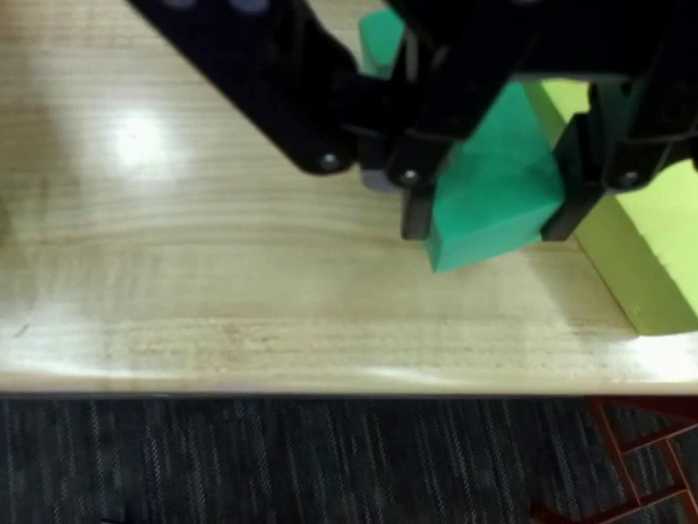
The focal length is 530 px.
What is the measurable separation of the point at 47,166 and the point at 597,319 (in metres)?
0.26

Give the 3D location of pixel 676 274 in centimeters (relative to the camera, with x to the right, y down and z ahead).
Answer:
(12.7, 0.5, 20.1)

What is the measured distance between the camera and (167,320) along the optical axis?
23.5 cm

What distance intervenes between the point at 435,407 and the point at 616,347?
89.6 cm

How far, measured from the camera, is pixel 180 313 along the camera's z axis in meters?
0.23

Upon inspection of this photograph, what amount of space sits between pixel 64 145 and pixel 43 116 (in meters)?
0.02

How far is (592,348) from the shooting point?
23.5cm

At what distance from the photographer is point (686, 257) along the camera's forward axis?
0.20 meters

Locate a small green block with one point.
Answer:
(496, 193)

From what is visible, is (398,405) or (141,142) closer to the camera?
(141,142)

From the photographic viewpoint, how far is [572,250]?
24.3 centimetres

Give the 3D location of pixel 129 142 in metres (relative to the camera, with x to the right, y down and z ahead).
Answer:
(-0.100, -0.055, 0.249)

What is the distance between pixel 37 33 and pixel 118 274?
12.4 cm

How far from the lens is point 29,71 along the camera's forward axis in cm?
25.6

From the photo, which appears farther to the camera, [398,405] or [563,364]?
[398,405]

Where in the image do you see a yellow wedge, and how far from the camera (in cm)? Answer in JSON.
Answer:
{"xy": [667, 232], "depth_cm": 20.4}

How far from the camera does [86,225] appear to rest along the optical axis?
0.24 metres

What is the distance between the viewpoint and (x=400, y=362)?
0.763 ft
